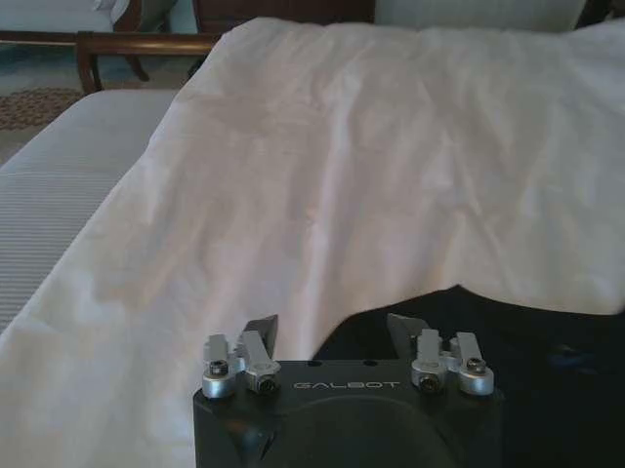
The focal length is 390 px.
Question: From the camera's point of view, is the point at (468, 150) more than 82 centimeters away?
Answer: no

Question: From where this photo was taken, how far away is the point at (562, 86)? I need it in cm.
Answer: 78.9

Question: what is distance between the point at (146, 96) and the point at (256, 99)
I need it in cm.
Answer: 59.3

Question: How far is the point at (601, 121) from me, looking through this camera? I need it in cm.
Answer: 67.1

